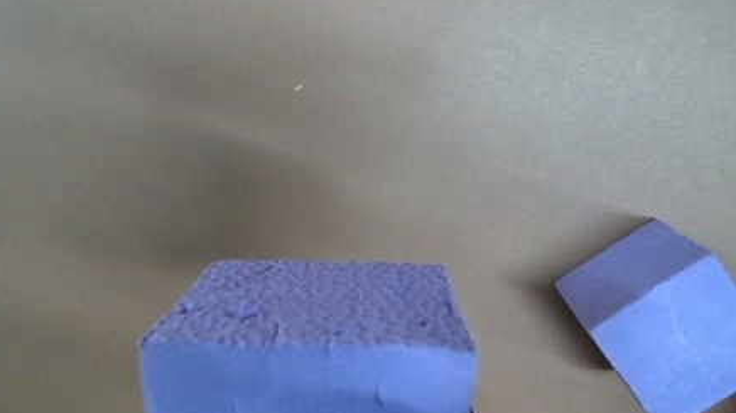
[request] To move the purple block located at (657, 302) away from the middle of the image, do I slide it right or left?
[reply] Right.
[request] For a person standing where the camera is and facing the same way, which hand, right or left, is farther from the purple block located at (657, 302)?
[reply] Left.
